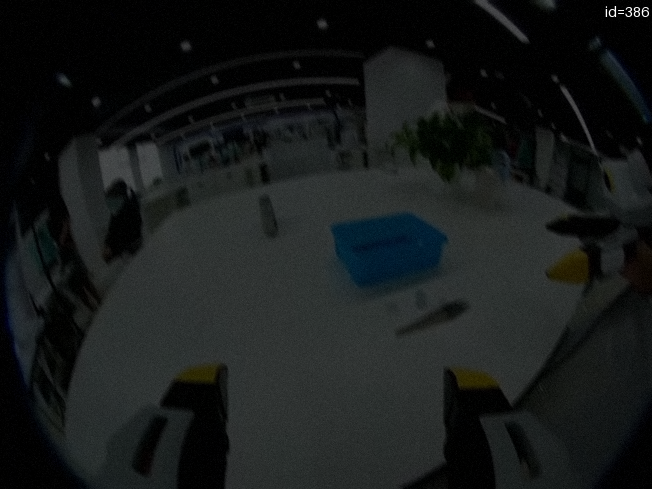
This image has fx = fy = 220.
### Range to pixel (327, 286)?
about 12.8 in

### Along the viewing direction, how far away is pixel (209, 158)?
about 156.9 in

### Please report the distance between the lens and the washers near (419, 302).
about 11.0 in

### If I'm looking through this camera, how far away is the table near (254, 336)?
about 9.8 in

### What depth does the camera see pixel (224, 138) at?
about 158.7 in

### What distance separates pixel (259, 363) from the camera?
about 8.6 in

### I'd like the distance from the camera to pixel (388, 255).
about 11.6 in

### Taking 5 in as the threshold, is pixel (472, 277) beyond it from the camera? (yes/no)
yes

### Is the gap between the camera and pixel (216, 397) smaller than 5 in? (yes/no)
yes

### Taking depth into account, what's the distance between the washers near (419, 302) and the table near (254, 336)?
about 8.9 in

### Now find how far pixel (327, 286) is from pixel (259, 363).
about 6.0 in

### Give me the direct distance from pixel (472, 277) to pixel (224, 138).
about 222.0 in

